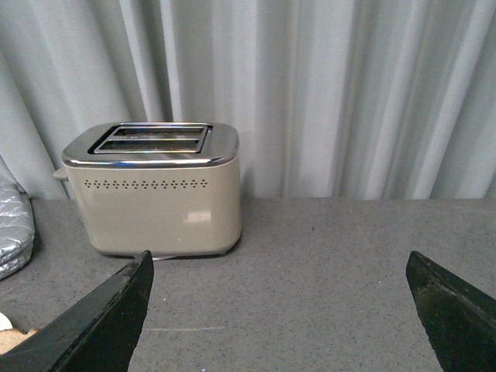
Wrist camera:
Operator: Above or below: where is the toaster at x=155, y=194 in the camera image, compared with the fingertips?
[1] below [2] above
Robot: 2
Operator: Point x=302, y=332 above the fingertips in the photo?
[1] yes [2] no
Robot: 2
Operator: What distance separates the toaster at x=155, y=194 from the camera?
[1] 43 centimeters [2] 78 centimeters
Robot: 1
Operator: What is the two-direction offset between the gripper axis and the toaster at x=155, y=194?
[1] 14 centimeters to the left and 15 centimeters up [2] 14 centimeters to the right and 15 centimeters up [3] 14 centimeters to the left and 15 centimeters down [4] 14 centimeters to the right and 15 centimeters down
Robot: 3
